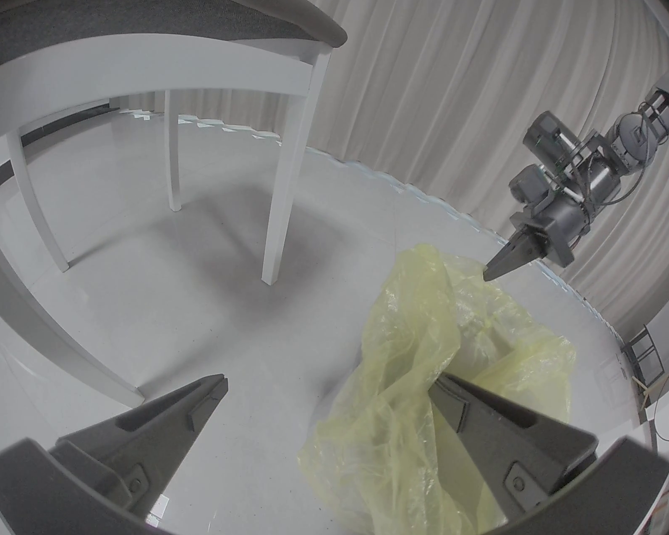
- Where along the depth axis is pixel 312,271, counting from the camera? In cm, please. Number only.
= 52.2
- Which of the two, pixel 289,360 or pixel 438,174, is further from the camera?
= pixel 438,174
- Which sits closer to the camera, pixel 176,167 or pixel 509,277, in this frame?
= pixel 176,167
